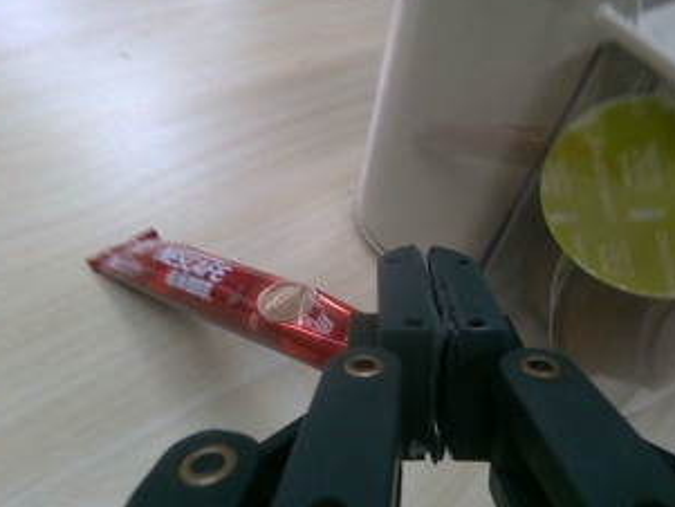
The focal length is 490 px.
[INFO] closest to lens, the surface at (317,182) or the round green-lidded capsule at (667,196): The round green-lidded capsule at (667,196)
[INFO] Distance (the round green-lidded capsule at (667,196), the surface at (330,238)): 13.3 cm
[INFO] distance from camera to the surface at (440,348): 8.2 cm
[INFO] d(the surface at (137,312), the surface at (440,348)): 13.0 cm
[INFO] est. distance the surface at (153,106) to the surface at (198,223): 8.7 cm
